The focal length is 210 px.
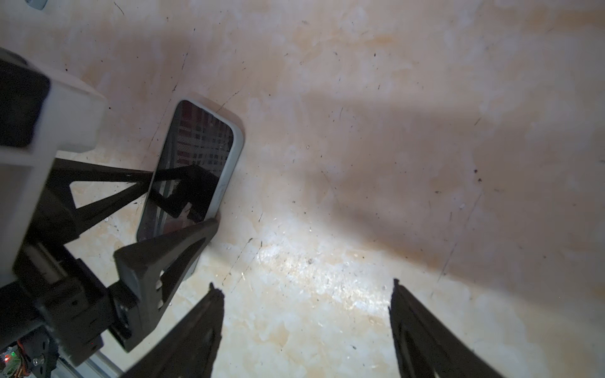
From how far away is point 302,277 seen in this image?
163 millimetres

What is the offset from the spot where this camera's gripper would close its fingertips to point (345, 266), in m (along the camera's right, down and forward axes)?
(0.029, 0.005, 0.058)

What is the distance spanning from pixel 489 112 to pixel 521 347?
0.127 metres

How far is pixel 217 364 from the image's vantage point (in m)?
0.195

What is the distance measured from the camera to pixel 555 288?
11.4 cm

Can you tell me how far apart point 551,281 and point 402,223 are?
0.079 metres

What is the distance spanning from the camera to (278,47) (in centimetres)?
16.4

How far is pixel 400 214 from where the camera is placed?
13.9cm

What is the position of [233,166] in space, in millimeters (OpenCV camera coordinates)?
(-62, -14, 179)

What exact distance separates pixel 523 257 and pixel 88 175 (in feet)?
0.967

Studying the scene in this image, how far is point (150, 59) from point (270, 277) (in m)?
0.229

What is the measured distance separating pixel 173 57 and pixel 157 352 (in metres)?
0.226

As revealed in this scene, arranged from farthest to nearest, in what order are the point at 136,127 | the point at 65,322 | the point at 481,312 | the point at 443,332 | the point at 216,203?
1. the point at 136,127
2. the point at 216,203
3. the point at 481,312
4. the point at 65,322
5. the point at 443,332

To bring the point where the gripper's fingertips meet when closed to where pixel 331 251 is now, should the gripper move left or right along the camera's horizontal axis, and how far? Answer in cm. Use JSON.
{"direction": "right", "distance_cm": 1.9}

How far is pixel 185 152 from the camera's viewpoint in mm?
187

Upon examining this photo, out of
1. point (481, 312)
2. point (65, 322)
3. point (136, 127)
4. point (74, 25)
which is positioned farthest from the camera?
point (74, 25)

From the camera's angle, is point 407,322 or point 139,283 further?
point 139,283

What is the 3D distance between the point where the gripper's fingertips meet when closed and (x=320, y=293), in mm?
71

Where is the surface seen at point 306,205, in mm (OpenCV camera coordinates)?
(0, 15, 161)

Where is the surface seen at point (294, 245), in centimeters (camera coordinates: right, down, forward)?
(-0.9, 4.5, 16.5)

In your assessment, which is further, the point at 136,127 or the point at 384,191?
the point at 136,127

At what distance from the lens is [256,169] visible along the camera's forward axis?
0.174 meters

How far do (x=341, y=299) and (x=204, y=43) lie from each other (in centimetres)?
23.0

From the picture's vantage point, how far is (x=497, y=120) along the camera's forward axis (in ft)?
0.394

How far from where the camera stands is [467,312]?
12.8 centimetres

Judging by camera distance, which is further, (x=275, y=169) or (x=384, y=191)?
(x=275, y=169)

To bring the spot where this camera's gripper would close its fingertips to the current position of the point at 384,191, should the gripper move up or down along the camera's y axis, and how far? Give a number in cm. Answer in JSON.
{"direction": "up", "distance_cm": 4.6}
